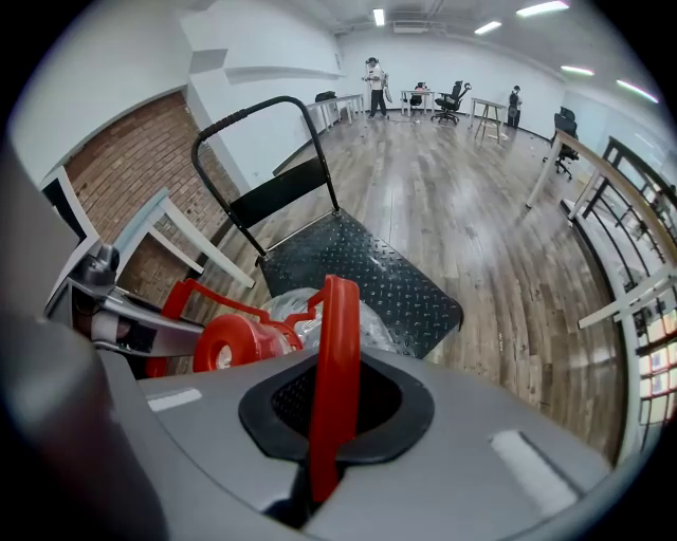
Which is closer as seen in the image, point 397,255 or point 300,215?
point 397,255

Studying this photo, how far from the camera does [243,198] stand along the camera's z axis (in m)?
0.562

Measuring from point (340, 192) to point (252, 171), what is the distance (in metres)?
0.961

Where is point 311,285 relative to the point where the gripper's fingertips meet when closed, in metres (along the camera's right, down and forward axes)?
(-0.117, 0.025, 0.575)

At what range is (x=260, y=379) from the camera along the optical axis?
57 mm

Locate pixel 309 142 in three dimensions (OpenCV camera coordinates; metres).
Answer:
(-0.580, -2.397, 2.520)

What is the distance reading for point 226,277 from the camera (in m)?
1.057

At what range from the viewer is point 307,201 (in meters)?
1.366

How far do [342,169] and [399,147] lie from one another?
3.095ft

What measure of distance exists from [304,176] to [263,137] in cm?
173.2

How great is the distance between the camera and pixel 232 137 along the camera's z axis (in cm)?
104.1

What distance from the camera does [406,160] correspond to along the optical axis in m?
1.509

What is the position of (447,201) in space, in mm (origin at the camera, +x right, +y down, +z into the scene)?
(834, -517, 1035)

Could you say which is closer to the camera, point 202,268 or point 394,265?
point 394,265

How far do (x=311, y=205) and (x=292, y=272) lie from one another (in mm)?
804

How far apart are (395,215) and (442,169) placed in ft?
3.113

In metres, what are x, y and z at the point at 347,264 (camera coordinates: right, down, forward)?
(0.033, -0.015, 0.703)

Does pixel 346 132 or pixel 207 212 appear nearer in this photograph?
pixel 207 212

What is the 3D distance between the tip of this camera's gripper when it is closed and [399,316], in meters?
0.497

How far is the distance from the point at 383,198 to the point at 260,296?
1144mm

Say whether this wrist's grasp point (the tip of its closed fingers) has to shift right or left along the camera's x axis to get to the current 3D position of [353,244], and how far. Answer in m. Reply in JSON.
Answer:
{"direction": "right", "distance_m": 0.074}

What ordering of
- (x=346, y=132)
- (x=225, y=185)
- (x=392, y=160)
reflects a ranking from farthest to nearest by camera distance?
(x=346, y=132), (x=392, y=160), (x=225, y=185)

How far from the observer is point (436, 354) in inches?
22.31

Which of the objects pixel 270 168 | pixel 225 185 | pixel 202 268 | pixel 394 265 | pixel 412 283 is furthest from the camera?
pixel 270 168

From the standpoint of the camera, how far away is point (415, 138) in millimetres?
1905

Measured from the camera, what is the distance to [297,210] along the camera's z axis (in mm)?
1313

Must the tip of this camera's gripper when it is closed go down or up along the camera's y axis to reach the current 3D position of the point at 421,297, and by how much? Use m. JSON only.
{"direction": "down", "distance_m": 0.057}
